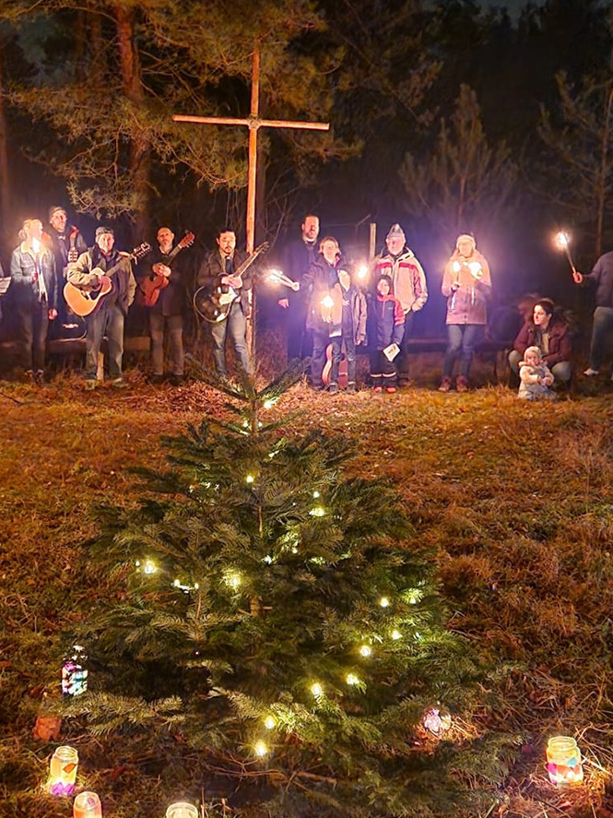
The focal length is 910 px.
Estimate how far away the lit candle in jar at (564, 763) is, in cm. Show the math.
Edges: (564, 735), (564, 785)
Actual span ≈ 19.8 cm
Span in the image = 785 - 735 = 50 px
Distance = focal length * actual span / span in the image = 910 * 19.8 / 50 = 360.4 cm
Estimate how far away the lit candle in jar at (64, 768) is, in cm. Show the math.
Edges: (65, 745), (60, 797)
Actual span ≈ 19.9 cm
Span in the image = sqrt((65 - 60)^2 + (797 - 745)^2) = 52 px
Distance = focal length * actual span / span in the image = 910 * 19.9 / 52 = 348.2 cm
